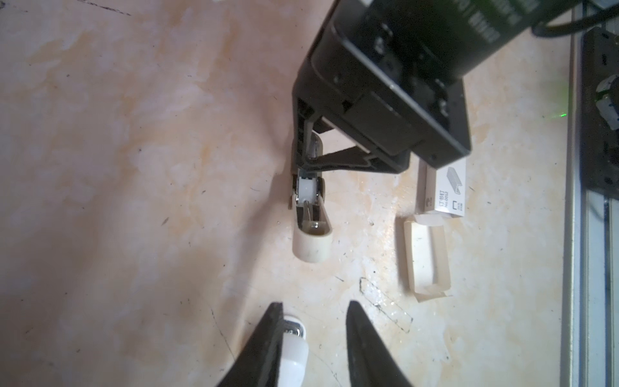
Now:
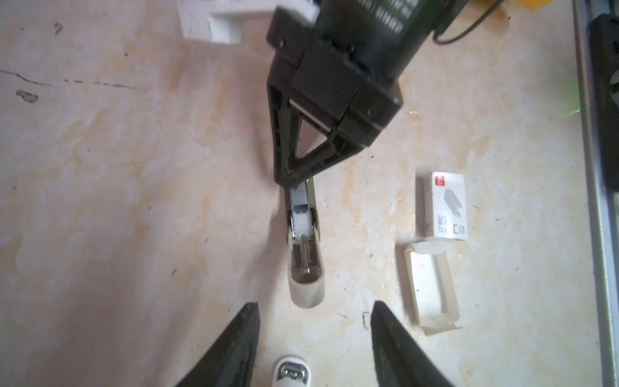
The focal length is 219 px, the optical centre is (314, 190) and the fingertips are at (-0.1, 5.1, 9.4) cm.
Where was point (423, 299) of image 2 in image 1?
[417, 269]
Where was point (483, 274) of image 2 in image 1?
[472, 251]
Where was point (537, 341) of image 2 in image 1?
[512, 314]
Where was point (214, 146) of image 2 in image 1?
[217, 94]
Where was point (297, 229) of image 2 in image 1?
[301, 194]
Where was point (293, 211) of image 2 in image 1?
[299, 175]
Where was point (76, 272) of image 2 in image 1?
[47, 211]
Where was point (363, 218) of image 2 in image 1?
[367, 187]
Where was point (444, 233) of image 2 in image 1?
[444, 208]
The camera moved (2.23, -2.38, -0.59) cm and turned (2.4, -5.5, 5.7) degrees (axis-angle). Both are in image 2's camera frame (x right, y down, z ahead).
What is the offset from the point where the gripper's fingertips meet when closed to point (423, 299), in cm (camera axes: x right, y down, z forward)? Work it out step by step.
In image 1: (417, 269)
Lens distortion: small
Corrected for the turn = (417, 269) rotated by (-2.4, 5.5, -5.7) degrees = (454, 272)
Shift in x = 454 − 423 = 31 px
Pixels from centre = 454 − 314 = 140 px
Depth = (focal length × move right − pixels from centre × move ahead) / shift = (219 × 2.23 − 140 × (-0.59)) / 31 = (488.37 − (-82.6)) / 31 = 570.97 / 31 = 18.4 cm
Right of the camera ≈ 9.2 cm
Down from the camera ≈ 8.6 cm
From the fingertips = (right, down, depth) − fingertips = (9.2, 8.6, 18.4) − (-0.1, 5.1, 9.4) = (9.3, 3.5, 9.0) cm
Would the fingertips close on that exact spot? no
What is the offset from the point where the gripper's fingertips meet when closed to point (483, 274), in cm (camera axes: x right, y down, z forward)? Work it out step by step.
In image 1: (472, 251)
Lens distortion: small
Corrected for the turn = (472, 251) rotated by (-2.4, 5.5, -5.7) degrees = (515, 248)
Shift in x = 515 − 483 = 32 px
Pixels from centre = 515 − 314 = 201 px
Depth = (focal length × move right − pixels from centre × move ahead) / shift = (219 × 2.23 − 201 × (-0.59)) / 32 = (488.37 − (-118.59)) / 32 = 606.96 / 32 = 19.0 cm
Right of the camera ≈ 14.7 cm
Down from the camera ≈ 6.9 cm
From the fingertips = (right, down, depth) − fingertips = (14.7, 6.9, 19.0) − (-0.1, 5.1, 9.4) = (14.8, 1.8, 9.6) cm
Would the fingertips close on that exact spot? no
